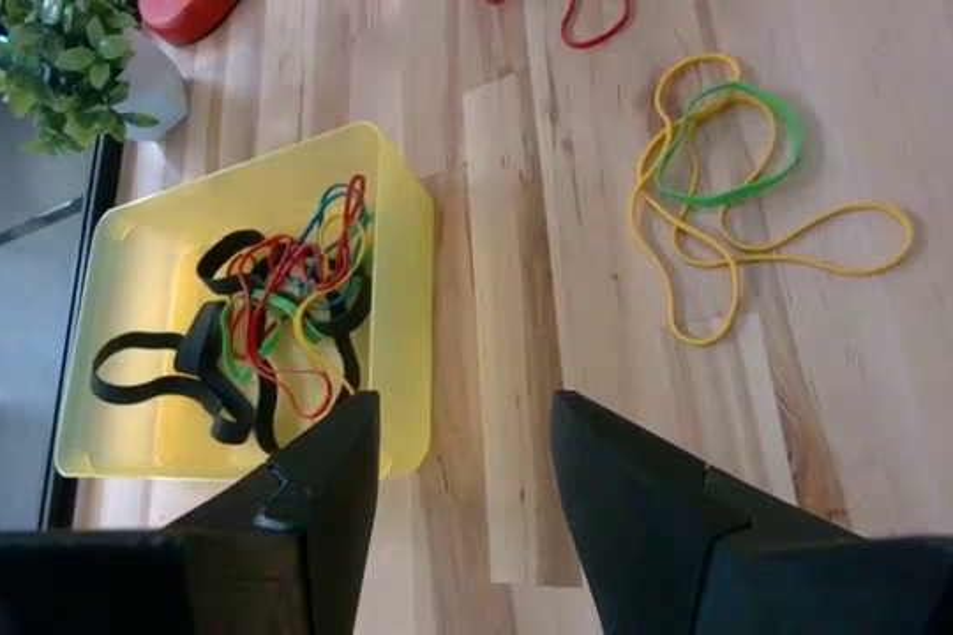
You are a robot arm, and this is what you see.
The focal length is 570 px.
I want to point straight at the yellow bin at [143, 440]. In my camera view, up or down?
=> Down in the wrist-cam view.
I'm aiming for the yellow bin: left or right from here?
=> Left.
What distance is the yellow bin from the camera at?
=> It's 41 cm away.
